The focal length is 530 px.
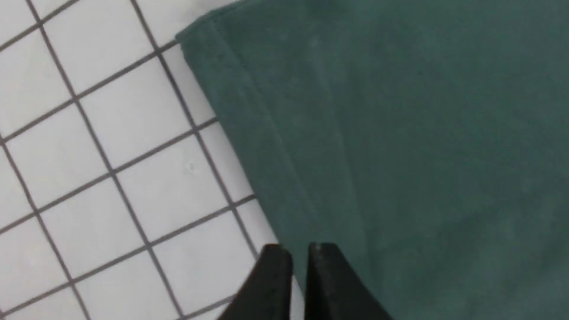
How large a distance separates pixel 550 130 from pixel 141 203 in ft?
0.59

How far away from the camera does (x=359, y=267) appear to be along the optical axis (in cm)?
23.3

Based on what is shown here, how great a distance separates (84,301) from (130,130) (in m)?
0.09

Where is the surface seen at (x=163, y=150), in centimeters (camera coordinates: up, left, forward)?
(0.5, 5.6, 24.7)

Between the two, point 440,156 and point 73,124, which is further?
point 73,124

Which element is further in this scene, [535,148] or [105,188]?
[105,188]

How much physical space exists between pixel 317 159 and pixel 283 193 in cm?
2.2

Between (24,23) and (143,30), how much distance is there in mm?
62

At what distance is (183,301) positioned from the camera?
10.12 inches

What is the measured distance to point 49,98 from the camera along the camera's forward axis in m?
0.26

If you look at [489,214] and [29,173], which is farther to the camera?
[29,173]

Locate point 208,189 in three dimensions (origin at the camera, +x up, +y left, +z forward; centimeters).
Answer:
(-1.3, 3.5, 24.5)

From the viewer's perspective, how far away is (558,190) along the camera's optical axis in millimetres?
209

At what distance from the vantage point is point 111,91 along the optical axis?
0.816 feet

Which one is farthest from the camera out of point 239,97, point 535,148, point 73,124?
point 73,124

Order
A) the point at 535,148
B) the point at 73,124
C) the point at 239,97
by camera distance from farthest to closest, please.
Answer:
the point at 73,124
the point at 239,97
the point at 535,148

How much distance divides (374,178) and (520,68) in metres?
0.07

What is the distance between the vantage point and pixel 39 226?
27.0cm

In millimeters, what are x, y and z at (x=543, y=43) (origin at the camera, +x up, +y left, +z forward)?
(43, -96, 197)

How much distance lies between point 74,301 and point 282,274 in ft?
0.68

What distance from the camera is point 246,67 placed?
22.9 centimetres

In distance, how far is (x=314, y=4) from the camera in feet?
0.71

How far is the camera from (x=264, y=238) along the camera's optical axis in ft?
0.80
